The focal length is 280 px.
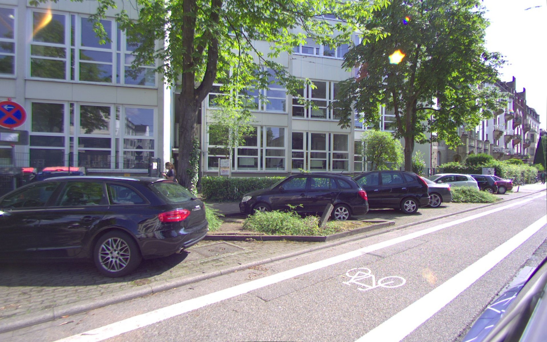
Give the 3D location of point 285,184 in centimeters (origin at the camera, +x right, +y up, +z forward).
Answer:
(54, -56, 1013)

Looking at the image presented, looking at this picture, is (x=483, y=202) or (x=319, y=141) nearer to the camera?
(x=483, y=202)

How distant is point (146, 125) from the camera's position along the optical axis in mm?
17022

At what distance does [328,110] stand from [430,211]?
15.8 meters

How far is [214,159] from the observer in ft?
57.3

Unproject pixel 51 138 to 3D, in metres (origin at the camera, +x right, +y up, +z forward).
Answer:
(-9.35, 1.18, 12.10)

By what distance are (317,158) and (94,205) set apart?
58.0ft

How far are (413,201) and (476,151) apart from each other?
3093cm

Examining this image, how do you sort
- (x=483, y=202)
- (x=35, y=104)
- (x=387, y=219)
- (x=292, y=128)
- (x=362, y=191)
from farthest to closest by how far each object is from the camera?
(x=292, y=128), (x=483, y=202), (x=35, y=104), (x=387, y=219), (x=362, y=191)

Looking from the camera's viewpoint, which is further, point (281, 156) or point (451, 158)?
point (451, 158)

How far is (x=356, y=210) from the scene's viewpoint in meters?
8.53

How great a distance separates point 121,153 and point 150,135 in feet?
5.66

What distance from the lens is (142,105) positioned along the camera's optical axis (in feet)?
42.2

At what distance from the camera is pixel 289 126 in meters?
18.4

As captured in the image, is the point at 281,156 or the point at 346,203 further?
the point at 281,156

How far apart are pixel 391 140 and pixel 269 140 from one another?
9621 mm

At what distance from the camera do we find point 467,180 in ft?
56.5

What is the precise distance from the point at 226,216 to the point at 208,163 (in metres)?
8.15

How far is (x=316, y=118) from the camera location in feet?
67.9

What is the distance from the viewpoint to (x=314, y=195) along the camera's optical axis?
865 cm

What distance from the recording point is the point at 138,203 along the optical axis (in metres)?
4.21

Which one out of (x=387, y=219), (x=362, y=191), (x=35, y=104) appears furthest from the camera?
(x=35, y=104)

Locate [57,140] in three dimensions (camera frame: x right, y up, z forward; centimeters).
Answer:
(-909, 112, 1209)
